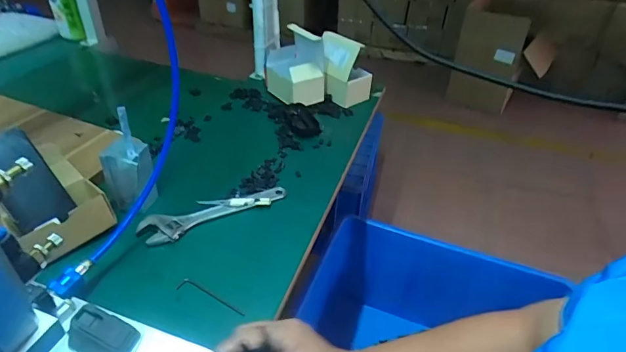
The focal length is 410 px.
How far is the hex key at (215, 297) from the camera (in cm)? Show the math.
Endpoints: (176, 286), (244, 313)
Actual size ≈ 9.7 cm
Size in the image = √((244 - 176)² + (313 - 286)²) = 73 px
Depth = focal length · actual size / size in the image = 410 · 9.7 / 73 = 54.5 cm
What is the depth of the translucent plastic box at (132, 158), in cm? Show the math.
Endpoints: (118, 106), (144, 210)
Actual size ≈ 16.0 cm
Size in the image = √((144 - 118)² + (210 - 106)²) = 107 px
Depth = focal length · actual size / size in the image = 410 · 16.0 / 107 = 61.3 cm
